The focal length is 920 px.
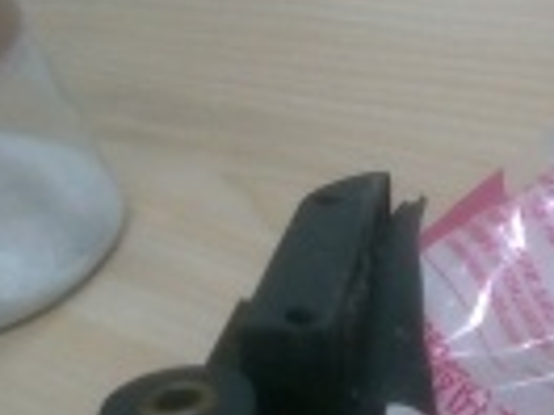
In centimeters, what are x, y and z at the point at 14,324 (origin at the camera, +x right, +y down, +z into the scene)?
(-7.8, 3.6, 30.2)

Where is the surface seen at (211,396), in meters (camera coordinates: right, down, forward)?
(-0.004, 0.014, 0.071)

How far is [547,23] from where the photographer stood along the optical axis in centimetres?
34.2

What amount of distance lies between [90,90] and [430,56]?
0.493 feet

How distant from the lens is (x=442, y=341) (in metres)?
0.17

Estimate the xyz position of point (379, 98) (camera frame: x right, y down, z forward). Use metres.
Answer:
(0.038, -0.040, 0.336)

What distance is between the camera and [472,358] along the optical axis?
16.0 centimetres

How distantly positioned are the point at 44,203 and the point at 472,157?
131 millimetres

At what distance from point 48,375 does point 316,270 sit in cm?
21.2

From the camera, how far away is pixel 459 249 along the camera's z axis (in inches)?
7.41

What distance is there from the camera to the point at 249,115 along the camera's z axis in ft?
1.17

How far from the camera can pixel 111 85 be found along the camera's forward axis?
408mm

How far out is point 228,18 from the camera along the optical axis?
426 mm

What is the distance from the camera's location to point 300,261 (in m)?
0.09

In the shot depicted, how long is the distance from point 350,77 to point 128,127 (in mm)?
90

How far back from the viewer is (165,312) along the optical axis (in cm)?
28.3
